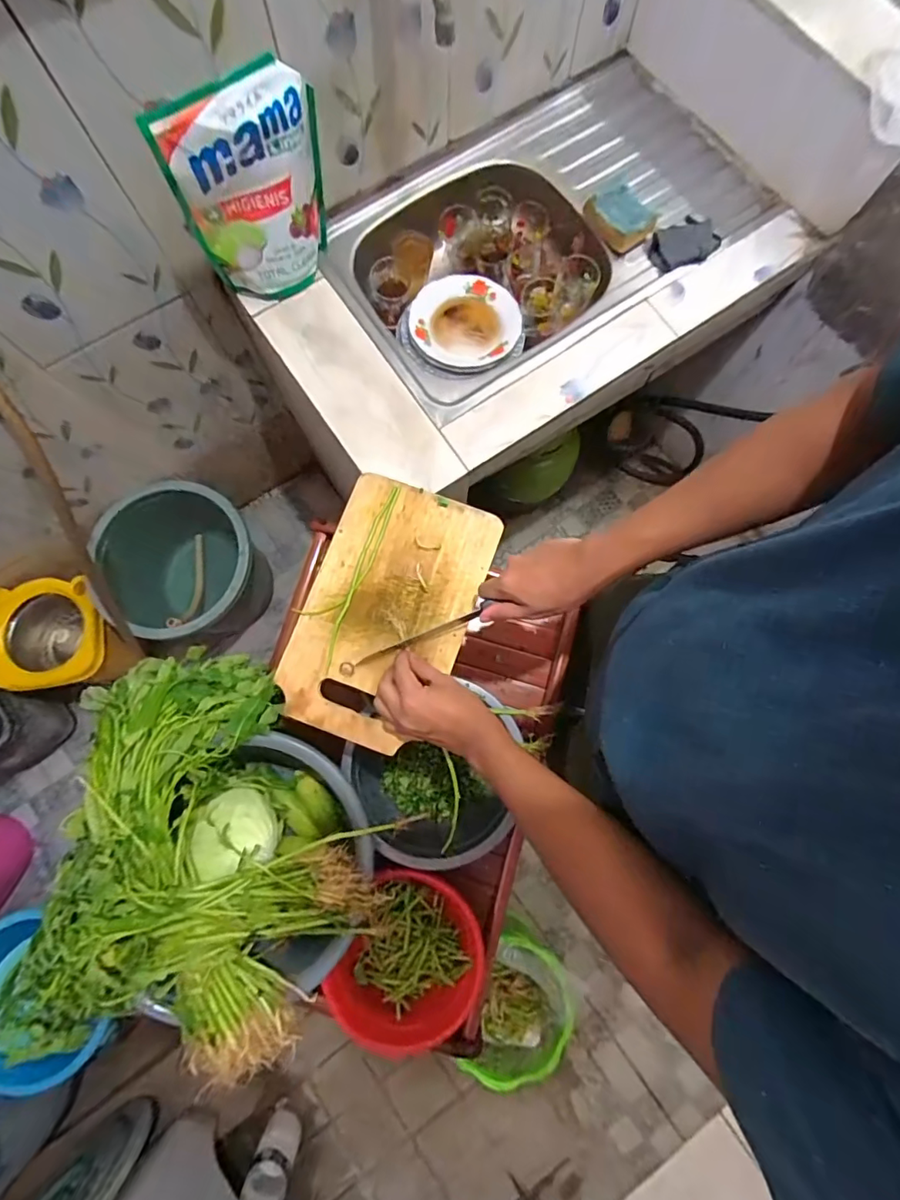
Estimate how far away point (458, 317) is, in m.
0.822
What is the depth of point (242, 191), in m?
0.643
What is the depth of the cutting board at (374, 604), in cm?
57.9
